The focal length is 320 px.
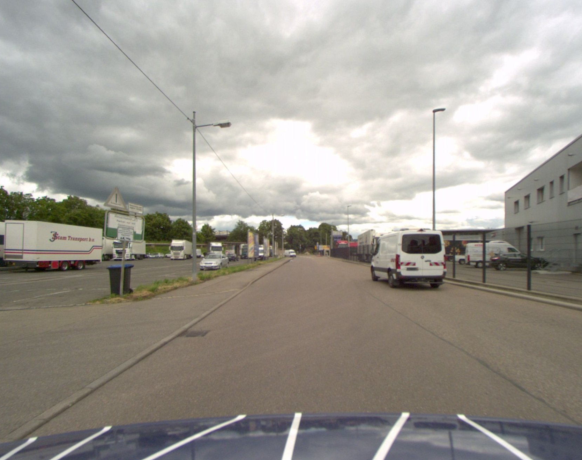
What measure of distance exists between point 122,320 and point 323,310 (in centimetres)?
521

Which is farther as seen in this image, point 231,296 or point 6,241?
point 6,241

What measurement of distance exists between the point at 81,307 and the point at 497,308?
11.9m

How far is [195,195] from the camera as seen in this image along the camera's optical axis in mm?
15382

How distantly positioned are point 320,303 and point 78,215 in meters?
87.9

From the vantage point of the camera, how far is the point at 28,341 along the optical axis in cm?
601

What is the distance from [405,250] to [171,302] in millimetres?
8277

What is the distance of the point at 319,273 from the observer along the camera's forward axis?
877 inches

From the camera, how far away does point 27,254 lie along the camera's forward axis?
24786 millimetres

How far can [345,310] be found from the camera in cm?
873

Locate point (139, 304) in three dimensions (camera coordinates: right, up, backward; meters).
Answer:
(-4.77, -2.38, -10.03)

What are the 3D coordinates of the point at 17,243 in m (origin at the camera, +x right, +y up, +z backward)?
(-20.91, -1.16, -24.91)

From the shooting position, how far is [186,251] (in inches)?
2574

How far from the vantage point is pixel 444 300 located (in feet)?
32.8

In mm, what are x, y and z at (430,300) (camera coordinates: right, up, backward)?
(4584, -2311, -10096)

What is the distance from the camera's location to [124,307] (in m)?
9.52

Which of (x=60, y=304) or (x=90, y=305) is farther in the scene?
(x=60, y=304)

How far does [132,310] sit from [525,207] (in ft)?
131

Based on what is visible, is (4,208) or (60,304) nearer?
(60,304)

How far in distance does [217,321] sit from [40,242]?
24458 mm

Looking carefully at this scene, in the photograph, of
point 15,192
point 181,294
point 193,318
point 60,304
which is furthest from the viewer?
point 15,192

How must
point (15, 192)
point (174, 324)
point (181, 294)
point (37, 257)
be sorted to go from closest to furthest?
1. point (174, 324)
2. point (181, 294)
3. point (37, 257)
4. point (15, 192)

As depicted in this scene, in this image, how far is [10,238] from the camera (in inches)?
985
